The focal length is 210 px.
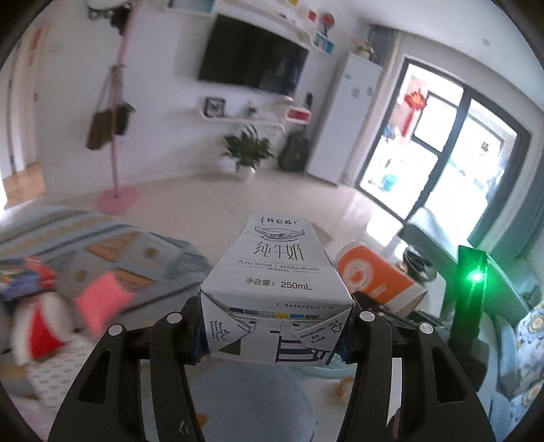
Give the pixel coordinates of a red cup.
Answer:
[40, 326]

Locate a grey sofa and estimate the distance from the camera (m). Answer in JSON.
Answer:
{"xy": [425, 231], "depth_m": 1.303}

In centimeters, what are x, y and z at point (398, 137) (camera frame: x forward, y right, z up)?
(326.0, 244.0, 170.5)

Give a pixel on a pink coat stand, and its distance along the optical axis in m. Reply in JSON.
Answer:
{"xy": [117, 197], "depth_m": 1.272}

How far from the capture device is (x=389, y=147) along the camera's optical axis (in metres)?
3.081

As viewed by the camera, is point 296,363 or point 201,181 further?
point 201,181

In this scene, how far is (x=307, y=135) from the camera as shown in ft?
8.060

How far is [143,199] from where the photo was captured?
137.8 cm

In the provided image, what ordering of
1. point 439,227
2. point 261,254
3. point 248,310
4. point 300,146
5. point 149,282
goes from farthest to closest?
point 300,146 > point 439,227 > point 149,282 > point 261,254 > point 248,310

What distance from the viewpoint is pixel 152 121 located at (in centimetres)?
127.6

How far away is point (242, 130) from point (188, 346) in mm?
2071

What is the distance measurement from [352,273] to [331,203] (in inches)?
81.42

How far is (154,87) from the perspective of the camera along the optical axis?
43.45 inches

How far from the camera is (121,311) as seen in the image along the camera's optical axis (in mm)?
150

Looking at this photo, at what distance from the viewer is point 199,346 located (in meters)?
0.073

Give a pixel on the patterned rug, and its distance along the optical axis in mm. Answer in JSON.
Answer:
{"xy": [136, 244], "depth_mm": 223}

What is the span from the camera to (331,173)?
8.365 feet

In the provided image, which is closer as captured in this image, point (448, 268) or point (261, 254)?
point (261, 254)

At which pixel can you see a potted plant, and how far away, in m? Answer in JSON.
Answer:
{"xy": [246, 153], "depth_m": 1.794}

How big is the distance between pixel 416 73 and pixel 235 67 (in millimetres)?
3502

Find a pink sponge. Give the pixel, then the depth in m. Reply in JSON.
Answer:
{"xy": [102, 295], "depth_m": 0.139}

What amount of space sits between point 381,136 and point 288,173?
4.844 feet

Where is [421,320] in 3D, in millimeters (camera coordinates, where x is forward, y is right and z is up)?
(172, 167, -106)
